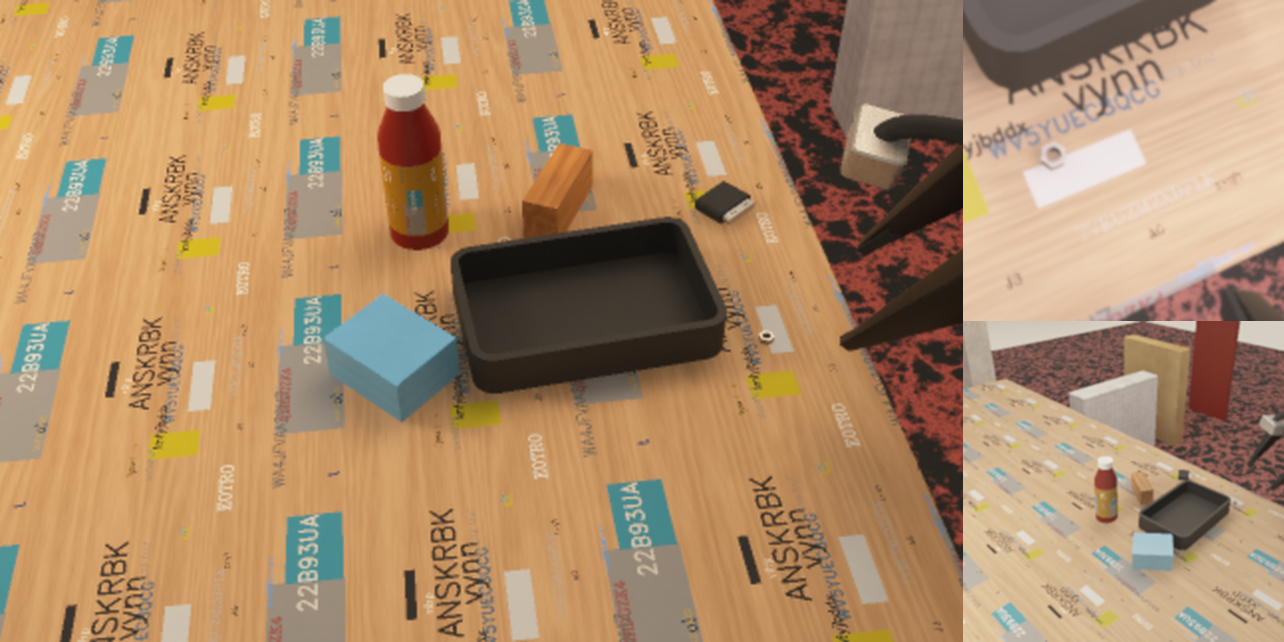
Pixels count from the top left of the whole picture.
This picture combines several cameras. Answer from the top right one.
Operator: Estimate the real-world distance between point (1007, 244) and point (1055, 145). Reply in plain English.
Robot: About 0.044 meters, straight-line.
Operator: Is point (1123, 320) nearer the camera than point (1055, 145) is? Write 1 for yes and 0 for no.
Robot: 0
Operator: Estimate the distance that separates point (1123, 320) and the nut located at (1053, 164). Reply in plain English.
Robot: ~0.880 meters
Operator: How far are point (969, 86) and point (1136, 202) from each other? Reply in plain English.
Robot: Close to 0.084 meters.
